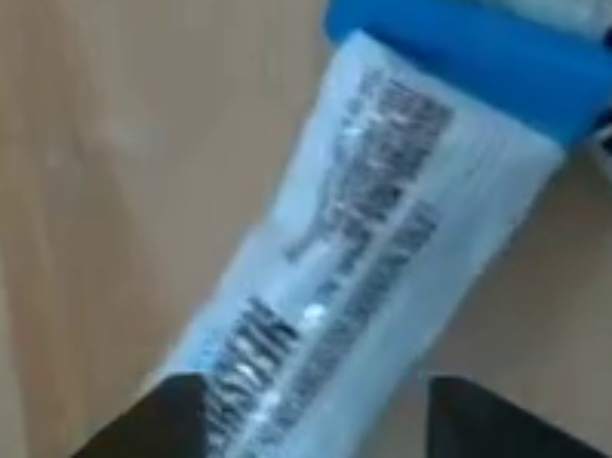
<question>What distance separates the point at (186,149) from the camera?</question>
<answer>Approximately 5.3 inches</answer>
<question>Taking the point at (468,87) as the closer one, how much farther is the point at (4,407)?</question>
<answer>Approximately 1.3 inches</answer>
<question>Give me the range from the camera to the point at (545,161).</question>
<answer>Approximately 4.7 inches</answer>
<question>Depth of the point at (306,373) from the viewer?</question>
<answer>Approximately 5.0 inches</answer>
